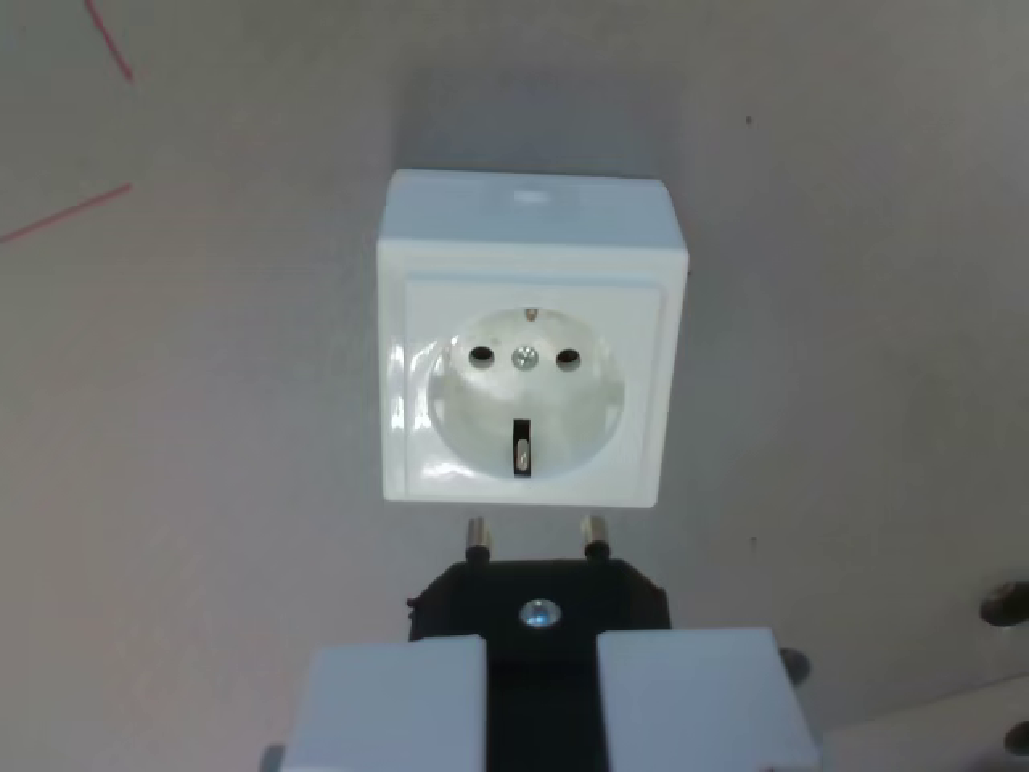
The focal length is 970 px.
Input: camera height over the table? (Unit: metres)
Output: approx. 0.226 metres
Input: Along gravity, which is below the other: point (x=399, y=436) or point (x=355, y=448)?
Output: point (x=355, y=448)
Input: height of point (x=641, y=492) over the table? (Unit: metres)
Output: approx. 0.051 metres
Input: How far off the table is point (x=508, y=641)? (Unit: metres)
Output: approx. 0.143 metres
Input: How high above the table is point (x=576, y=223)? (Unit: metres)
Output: approx. 0.036 metres
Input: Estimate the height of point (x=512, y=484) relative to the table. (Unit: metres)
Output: approx. 0.052 metres
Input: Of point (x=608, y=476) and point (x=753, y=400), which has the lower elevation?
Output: point (x=753, y=400)
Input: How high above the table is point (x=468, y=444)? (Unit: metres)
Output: approx. 0.047 metres
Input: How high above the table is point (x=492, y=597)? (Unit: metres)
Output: approx. 0.136 metres
